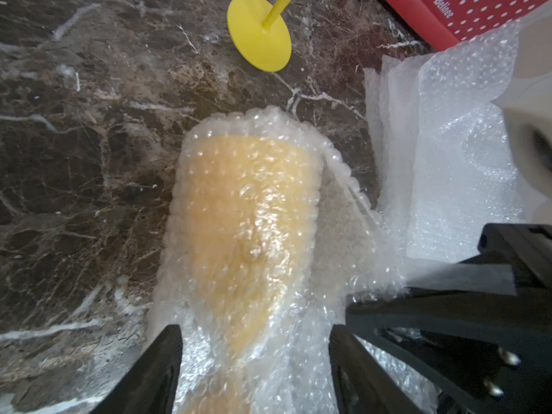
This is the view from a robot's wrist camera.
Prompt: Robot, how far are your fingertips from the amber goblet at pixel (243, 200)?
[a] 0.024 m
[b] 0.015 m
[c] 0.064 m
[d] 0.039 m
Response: [c] 0.064 m

